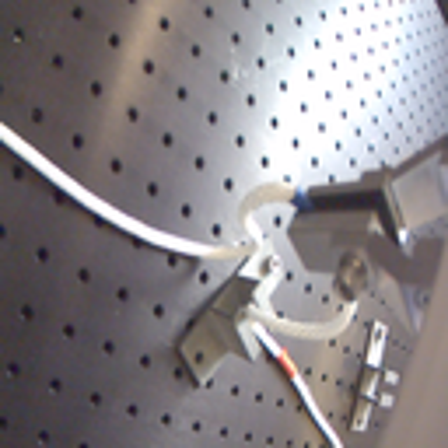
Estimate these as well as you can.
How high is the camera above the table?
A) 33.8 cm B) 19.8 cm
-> B
